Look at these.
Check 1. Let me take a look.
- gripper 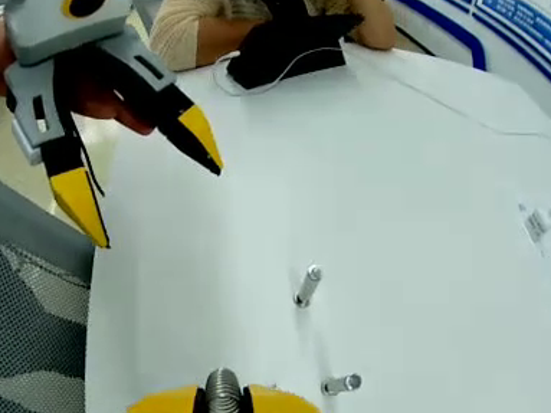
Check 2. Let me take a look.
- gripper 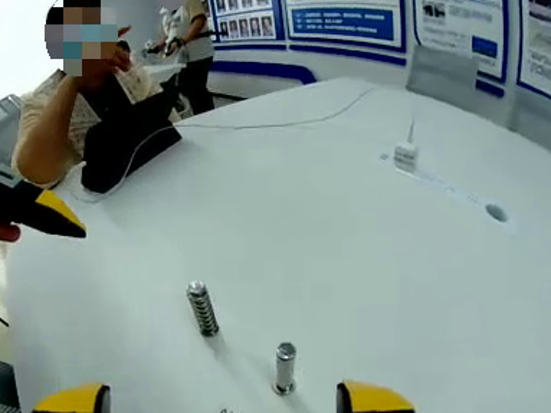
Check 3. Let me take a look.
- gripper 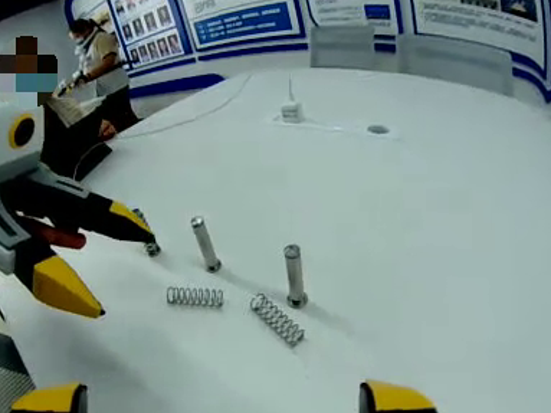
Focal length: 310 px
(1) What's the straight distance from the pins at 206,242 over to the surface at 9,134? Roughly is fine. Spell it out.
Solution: Nineteen centimetres.
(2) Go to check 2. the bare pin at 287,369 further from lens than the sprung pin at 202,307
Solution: No.
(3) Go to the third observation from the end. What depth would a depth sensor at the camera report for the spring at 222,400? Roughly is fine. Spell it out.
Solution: Ten centimetres.
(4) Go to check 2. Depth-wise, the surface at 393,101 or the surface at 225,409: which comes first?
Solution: The surface at 225,409.
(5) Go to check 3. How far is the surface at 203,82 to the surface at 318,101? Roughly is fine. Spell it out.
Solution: Two hundred fifty-nine centimetres.
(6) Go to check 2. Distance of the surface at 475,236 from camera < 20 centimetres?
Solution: No.
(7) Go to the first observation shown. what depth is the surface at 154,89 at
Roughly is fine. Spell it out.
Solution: Eighteen centimetres.
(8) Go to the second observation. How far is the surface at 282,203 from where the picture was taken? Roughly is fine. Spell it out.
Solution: Thirty-nine centimetres.
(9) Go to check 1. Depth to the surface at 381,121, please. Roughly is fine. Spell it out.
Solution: Forty-four centimetres.
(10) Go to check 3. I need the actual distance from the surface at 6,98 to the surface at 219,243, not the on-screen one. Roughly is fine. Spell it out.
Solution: Twenty-five centimetres.
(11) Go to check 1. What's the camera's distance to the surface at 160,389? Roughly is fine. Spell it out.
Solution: Twenty centimetres.
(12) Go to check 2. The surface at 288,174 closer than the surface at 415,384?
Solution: No.
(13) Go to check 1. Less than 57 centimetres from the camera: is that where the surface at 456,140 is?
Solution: Yes.
